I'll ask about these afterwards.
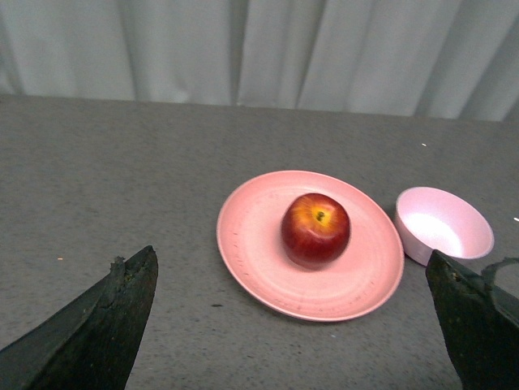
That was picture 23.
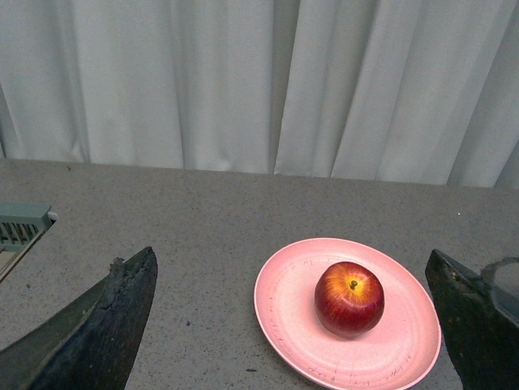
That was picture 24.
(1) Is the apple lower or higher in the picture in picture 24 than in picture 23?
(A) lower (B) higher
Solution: (A) lower
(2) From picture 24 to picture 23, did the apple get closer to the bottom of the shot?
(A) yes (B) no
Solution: (B) no
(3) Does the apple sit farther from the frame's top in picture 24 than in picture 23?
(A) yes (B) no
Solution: (A) yes
